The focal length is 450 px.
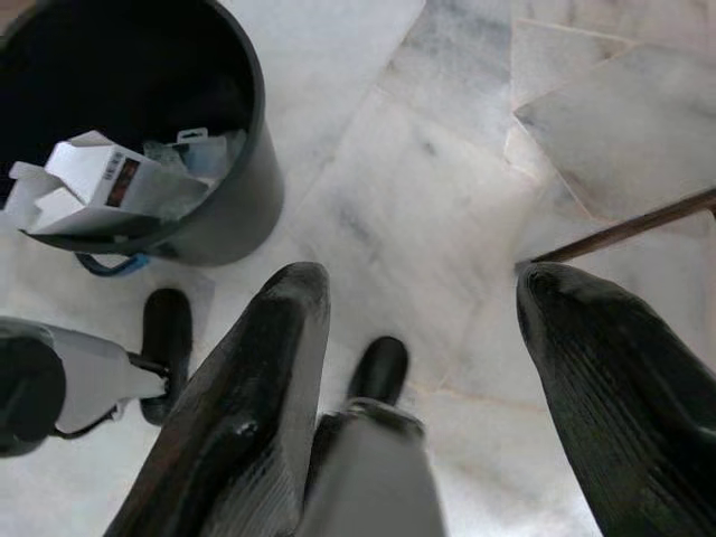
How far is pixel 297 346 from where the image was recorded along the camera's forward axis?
6.7 cm

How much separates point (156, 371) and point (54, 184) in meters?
0.262

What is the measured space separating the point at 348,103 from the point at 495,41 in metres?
0.247

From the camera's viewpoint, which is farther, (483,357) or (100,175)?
(483,357)

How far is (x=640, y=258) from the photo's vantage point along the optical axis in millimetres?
671

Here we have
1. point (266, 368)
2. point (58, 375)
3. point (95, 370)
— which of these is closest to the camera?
point (266, 368)

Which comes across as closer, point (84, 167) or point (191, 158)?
point (84, 167)

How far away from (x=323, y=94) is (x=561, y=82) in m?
0.366

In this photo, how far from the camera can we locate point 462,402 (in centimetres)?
65.2

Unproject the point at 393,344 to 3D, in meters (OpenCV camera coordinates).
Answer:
(0.055, 0.116, 0.642)

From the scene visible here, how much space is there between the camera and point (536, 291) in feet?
0.290

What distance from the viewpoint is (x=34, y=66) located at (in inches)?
19.53

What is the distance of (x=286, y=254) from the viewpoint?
68.2 centimetres

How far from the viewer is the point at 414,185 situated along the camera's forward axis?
68.6 cm

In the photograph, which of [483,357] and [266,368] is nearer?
[266,368]

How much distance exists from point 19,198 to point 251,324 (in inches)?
18.32

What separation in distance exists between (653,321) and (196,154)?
0.660 m

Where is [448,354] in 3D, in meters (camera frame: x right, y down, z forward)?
(0.137, 0.134, 0.660)

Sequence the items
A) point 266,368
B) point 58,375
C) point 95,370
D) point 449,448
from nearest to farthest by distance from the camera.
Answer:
point 266,368, point 58,375, point 95,370, point 449,448

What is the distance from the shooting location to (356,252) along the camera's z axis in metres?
0.679

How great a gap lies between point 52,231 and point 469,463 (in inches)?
23.32

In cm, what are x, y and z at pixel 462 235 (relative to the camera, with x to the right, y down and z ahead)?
(16.2, -4.0, 67.8)

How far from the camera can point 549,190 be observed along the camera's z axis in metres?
0.682
